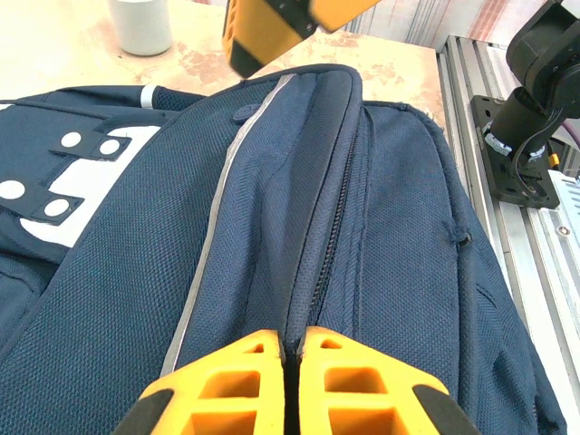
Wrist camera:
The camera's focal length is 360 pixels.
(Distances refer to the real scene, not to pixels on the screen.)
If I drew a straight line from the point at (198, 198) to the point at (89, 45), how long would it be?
about 473mm
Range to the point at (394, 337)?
about 110mm
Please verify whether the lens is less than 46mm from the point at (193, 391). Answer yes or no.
no
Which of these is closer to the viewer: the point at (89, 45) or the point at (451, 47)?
the point at (89, 45)
